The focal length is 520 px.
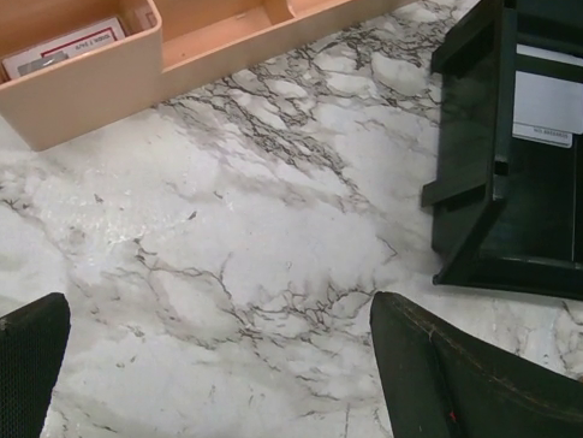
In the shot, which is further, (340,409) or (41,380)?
(340,409)

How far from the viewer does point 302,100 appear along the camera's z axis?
33.3 cm

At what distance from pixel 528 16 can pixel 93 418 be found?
0.35m

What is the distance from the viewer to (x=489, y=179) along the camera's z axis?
267mm

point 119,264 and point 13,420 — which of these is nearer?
point 13,420

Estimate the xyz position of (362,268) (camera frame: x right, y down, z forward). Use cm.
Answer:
(4.3, 3.1, 32.5)

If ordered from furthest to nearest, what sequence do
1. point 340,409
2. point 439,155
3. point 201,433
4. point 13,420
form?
point 439,155 → point 340,409 → point 201,433 → point 13,420

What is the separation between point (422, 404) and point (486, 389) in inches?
1.18

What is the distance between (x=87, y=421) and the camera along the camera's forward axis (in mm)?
276

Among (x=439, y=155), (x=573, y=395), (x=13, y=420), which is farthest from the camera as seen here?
(x=439, y=155)

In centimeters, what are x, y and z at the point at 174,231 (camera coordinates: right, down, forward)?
(-6.9, 0.8, 30.3)

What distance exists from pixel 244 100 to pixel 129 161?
0.08m

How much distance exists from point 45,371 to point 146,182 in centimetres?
19.2

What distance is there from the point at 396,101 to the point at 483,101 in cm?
6.7

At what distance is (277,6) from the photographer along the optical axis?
0.996 feet

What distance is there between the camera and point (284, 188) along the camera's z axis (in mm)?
322

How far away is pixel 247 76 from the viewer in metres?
0.33

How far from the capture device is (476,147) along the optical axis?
29.7 cm

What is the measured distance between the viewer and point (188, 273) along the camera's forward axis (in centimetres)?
30.1

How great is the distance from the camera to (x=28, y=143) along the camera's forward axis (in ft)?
0.91

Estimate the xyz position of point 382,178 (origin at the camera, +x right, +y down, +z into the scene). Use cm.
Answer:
(5.7, -2.5, 33.7)

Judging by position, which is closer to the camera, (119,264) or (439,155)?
(119,264)

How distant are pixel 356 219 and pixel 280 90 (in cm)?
9.3
